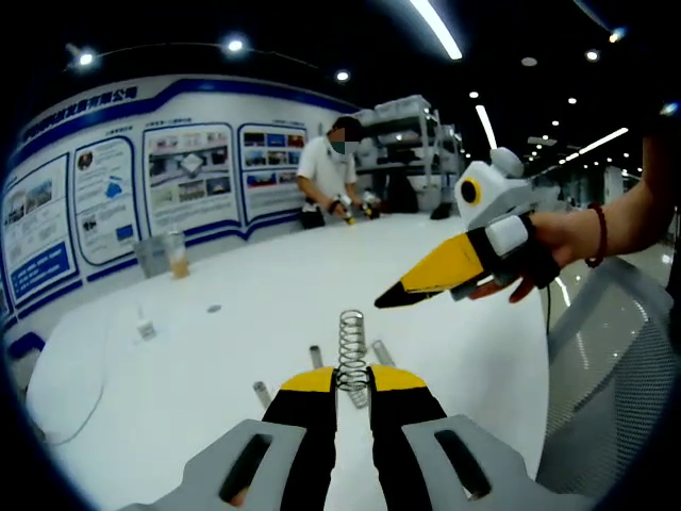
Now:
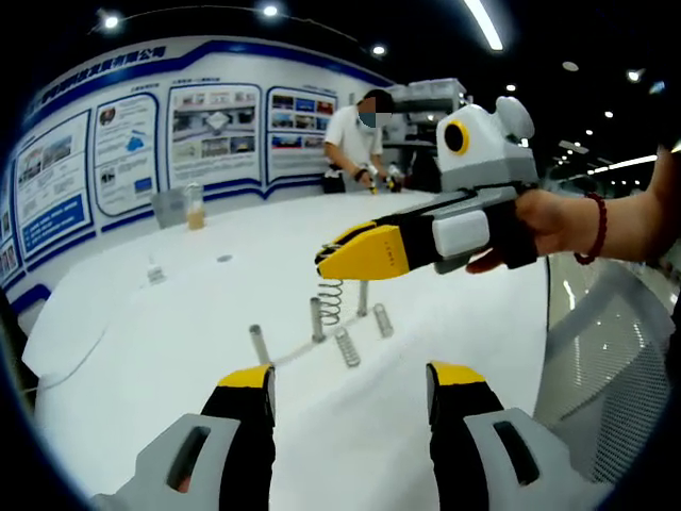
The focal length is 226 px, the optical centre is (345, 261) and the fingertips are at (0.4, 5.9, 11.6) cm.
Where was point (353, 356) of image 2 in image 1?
[361, 396]
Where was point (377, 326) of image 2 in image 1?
[378, 362]
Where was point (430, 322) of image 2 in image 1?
[433, 351]
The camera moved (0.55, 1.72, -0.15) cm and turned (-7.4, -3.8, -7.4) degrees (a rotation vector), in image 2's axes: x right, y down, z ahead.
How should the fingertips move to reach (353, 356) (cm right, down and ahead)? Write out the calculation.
In image 1: (361, 396)
Lens distortion: too large to triangulate
Depth ~ 23.4 cm
Right of the camera ~ 0.9 cm
Down from the camera ~ 10.5 cm
From the fingertips = (right, down, depth) - fingertips = (0.9, 10.5, 23.4) - (0.4, 5.9, 11.6) = (0.5, 4.6, 11.8) cm
If I closed now, would that point be between the fingertips? no
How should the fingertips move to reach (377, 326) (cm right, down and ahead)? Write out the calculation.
In image 1: (378, 362)
Lens distortion: small
Corrected for the turn = (378, 362) rotated by (7.4, 3.8, 7.4) degrees = (380, 334)
Disparity in y = 334 - 326 = 8 px, too small to triangulate
Depth ~ 28.3 cm
Right of the camera ~ 4.1 cm
Down from the camera ~ 8.4 cm
From the fingertips = (right, down, depth) - fingertips = (4.1, 8.4, 28.3) - (0.4, 5.9, 11.6) = (3.7, 2.5, 16.7) cm
If I closed now, would that point be between the fingertips? no
